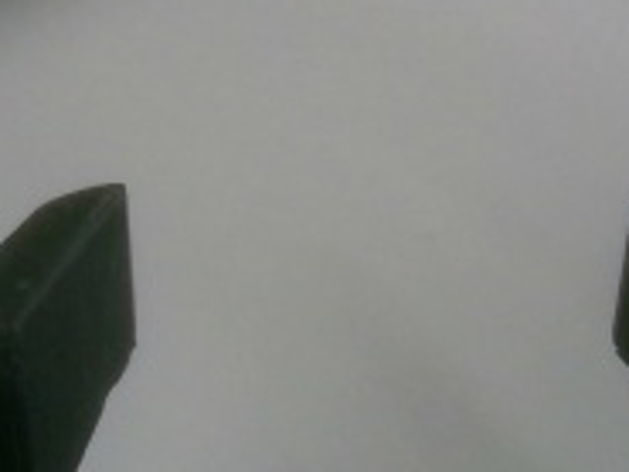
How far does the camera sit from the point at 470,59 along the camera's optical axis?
11.41 inches

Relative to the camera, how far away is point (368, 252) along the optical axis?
0.786 ft

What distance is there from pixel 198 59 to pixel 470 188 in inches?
5.10

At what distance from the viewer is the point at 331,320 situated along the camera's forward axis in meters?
0.226

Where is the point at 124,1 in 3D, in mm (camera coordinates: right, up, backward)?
(-89, 109, -336)

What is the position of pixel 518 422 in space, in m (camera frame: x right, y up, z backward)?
(0.054, -0.049, -0.202)

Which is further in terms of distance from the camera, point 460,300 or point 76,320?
point 460,300

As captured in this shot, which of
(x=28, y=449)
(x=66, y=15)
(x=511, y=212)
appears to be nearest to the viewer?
(x=28, y=449)

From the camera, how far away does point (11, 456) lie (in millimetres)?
72

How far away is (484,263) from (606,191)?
0.051 metres

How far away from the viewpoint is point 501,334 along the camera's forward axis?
8.56 inches

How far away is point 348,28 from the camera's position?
30.9cm

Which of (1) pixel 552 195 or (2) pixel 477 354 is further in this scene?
(1) pixel 552 195

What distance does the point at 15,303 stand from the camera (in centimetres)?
7.2

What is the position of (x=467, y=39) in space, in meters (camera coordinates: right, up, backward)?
(0.063, 0.081, -0.298)

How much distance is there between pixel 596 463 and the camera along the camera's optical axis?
0.193 m

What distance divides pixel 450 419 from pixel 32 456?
149 millimetres

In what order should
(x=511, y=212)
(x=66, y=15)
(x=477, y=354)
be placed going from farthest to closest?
(x=66, y=15) → (x=511, y=212) → (x=477, y=354)

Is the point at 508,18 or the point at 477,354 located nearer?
the point at 477,354

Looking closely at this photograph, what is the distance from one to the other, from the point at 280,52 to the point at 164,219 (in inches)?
3.68

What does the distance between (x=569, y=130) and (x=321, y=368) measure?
125mm

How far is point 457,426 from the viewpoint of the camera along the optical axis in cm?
20.3

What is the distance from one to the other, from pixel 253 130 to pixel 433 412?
4.98 inches
